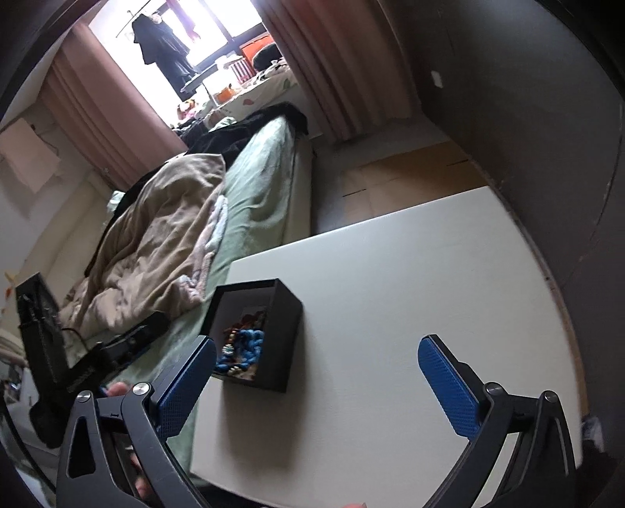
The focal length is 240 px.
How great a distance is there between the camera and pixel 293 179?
915 millimetres

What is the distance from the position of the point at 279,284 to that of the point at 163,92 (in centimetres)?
248.2

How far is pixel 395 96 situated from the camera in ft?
3.83

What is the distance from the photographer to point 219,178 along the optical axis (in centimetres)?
65.7

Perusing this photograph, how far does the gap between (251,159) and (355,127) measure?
0.93 meters

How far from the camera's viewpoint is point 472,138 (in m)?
0.78

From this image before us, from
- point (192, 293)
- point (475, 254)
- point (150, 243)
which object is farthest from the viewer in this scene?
point (150, 243)

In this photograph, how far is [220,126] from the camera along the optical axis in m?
1.17

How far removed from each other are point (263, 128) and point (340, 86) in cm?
60.3

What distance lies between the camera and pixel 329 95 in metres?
1.17

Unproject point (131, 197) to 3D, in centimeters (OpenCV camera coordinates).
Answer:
(-70.0, -26.9, 68.5)

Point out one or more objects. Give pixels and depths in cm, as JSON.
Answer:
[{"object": "white table", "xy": [410, 281], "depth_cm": 24.9}]

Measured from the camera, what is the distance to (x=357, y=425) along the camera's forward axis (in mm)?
186

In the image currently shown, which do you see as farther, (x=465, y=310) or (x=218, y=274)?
(x=218, y=274)

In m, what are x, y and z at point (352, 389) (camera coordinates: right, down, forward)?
(0.036, 0.116, 0.211)

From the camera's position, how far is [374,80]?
1.10 m

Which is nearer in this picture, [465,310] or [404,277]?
[465,310]

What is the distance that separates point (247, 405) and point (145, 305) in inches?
11.86
